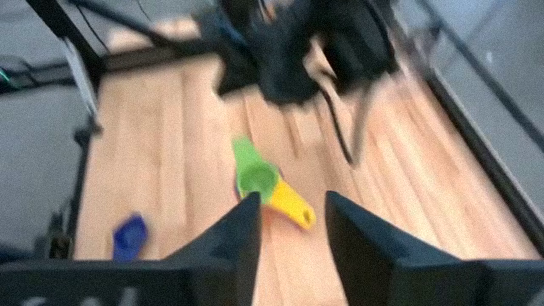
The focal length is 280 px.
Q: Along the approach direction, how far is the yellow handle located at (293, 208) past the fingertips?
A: 26.3 cm
